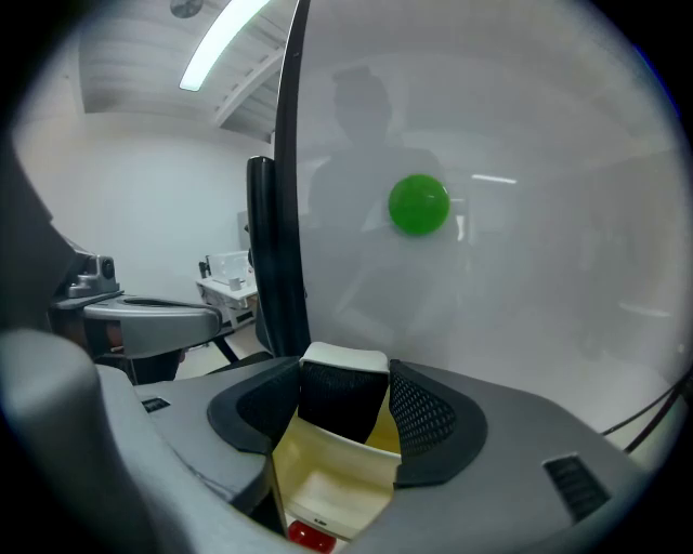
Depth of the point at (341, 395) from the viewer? 8.5 cm
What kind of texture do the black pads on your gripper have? A mesh-like pattern of small holes
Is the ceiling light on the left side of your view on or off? The ceiling light is on.
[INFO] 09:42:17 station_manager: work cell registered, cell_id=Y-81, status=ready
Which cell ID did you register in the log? The registered cell ID is Y-81.
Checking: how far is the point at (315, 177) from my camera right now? 9.5 cm
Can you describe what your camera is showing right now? I see a gripper reaching up from the bottom of the view, in front of a glossy whitish panel with a round green object on it. To the left there is a room with white walls, a ceiling light, a white table and some grey equipment. A shiny red object shows near the bottom, by the gripper.
